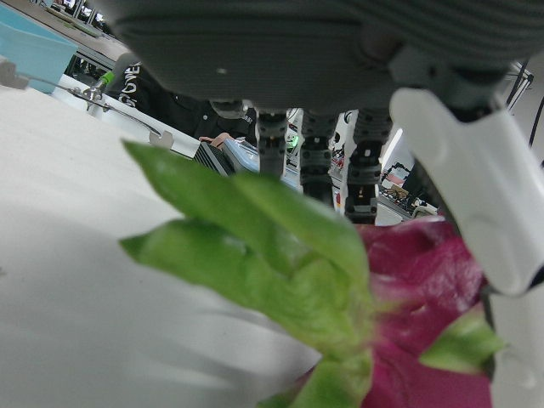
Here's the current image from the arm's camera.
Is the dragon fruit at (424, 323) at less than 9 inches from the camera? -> yes
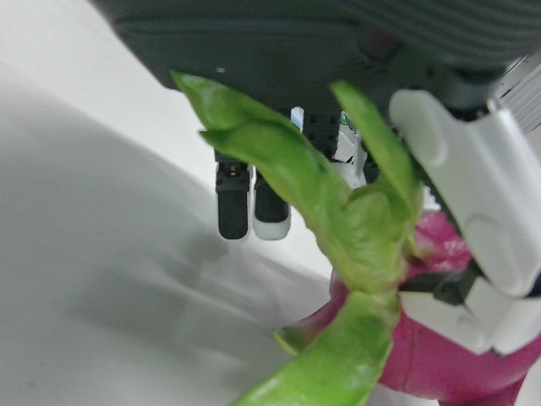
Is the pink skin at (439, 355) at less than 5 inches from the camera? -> no
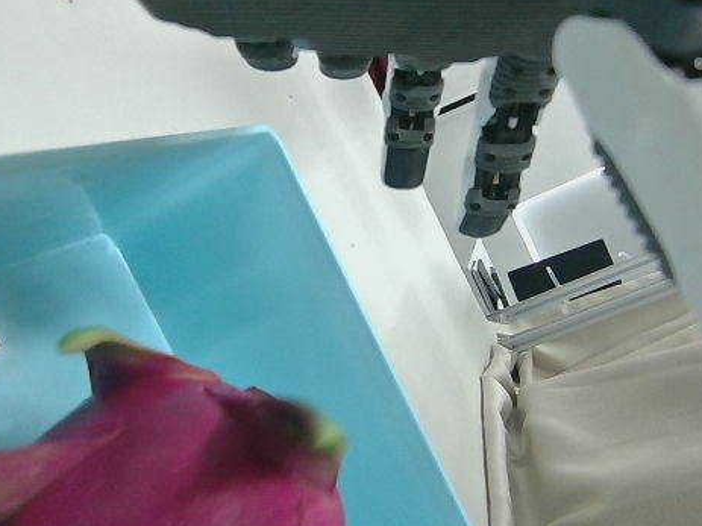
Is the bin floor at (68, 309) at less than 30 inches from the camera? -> yes
